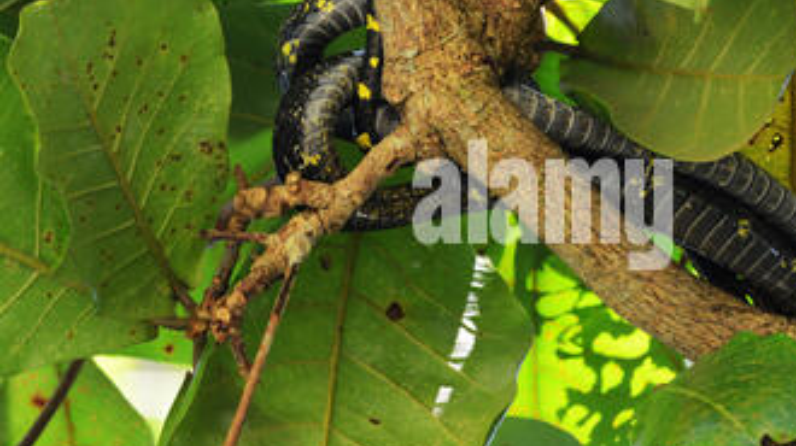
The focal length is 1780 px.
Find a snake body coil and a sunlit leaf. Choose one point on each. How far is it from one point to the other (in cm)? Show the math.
Snake body coil: at (703, 206), depth ~ 102.2 cm
Sunlit leaf: at (695, 59), depth ~ 97.7 cm
Gap across the image ~ 8.1 cm
Depth gap = 102.2 - 97.7 = 4.5 cm
Total distance = sqrt(gap across the image**2 + depth gap**2) = sqrt(8.1**2 + 4.5**2) = 9.3 cm
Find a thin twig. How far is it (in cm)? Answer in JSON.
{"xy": [256, 367], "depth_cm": 89.1}
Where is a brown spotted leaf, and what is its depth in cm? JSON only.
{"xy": [129, 126], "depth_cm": 95.1}
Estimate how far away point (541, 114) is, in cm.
98.7
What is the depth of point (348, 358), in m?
1.09
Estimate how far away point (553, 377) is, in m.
1.31
